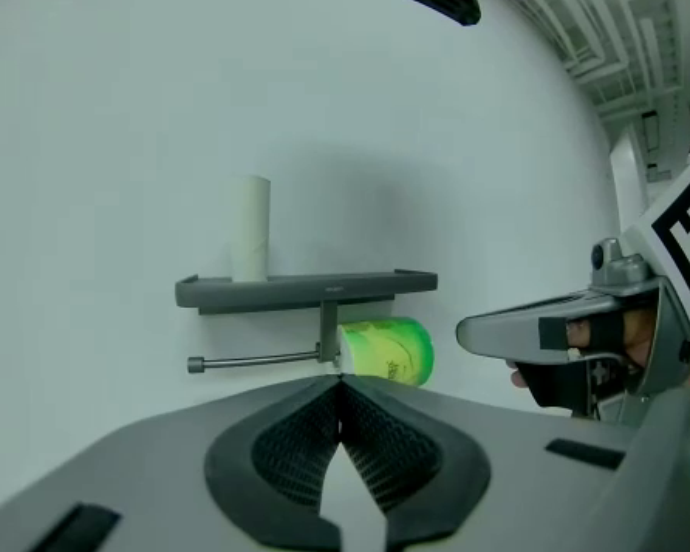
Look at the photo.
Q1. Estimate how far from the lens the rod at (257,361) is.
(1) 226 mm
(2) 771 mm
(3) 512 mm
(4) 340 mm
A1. (1)

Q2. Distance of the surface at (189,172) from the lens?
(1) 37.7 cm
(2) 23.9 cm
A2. (2)

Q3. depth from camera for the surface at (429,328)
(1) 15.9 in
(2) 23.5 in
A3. (1)

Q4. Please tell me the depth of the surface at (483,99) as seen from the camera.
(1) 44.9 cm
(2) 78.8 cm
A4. (1)

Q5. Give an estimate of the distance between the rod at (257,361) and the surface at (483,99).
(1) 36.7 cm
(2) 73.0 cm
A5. (2)

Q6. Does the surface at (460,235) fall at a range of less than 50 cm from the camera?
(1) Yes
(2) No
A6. (1)

